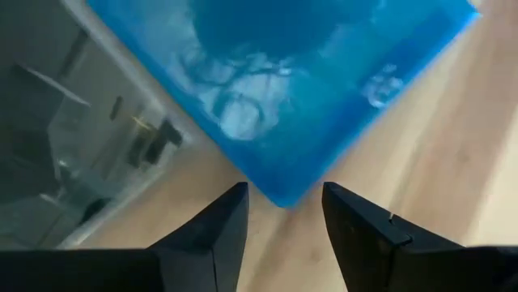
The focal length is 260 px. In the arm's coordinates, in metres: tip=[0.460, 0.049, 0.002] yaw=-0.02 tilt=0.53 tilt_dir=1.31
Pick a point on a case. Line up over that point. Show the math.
Case: pixel (299, 89)
Going straight down, the gripper lands at: (285, 191)
Offset right in the picture ≈ 0.007 m
Offset up in the picture ≈ 0.047 m
Picture right, in the arm's axes = (cos(yaw), sin(yaw)) = (cos(-0.02), sin(-0.02)) = (1.000, -0.020)
Picture up, in the arm's axes = (-sin(yaw), cos(yaw)) = (0.020, 1.000)
Move = offset right × picture right + offset up × picture up = 0.007 × (1.000, -0.020) + 0.047 × (0.020, 1.000) = (0.008, 0.047) m
Goal = tip + move = (0.460, 0.049) + (0.008, 0.047) = (0.468, 0.096) m
Distance to move = √(0.008² + 0.047²) = 0.048 m
Lined up already (within 0.02 m)? 0.048 ≥ 0.02, so no
